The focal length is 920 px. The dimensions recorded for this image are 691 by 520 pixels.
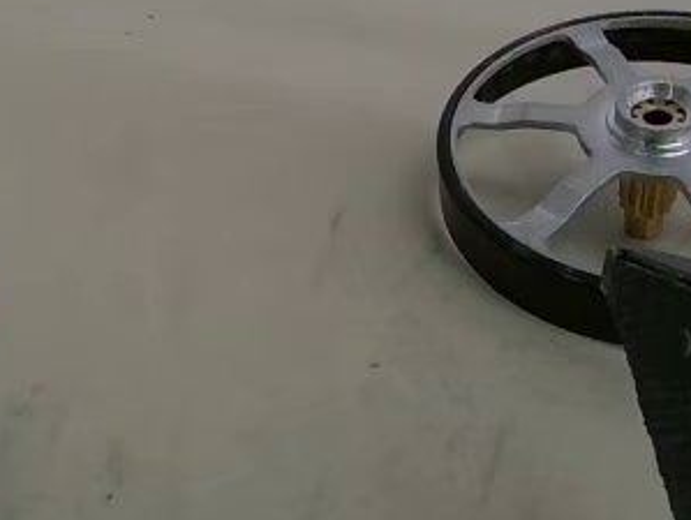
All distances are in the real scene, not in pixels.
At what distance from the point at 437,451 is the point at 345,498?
0.059ft

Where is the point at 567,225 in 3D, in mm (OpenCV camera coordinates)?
(40, -7, 178)

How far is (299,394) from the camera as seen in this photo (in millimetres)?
161

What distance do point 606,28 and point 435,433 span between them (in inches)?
4.07

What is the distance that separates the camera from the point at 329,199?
205mm

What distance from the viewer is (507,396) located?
0.541 feet

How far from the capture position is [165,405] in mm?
156

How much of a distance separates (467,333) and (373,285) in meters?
0.021

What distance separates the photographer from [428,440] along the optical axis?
156mm

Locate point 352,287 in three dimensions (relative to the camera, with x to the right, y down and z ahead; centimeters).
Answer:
(0.1, 0.5, 18.5)

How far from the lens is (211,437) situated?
0.499 ft

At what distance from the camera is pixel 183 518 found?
0.460 feet

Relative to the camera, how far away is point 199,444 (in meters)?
0.151

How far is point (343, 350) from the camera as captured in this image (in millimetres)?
171

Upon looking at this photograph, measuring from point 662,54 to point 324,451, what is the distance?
0.120m

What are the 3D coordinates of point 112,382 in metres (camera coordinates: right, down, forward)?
(-0.041, 0.022, 0.159)
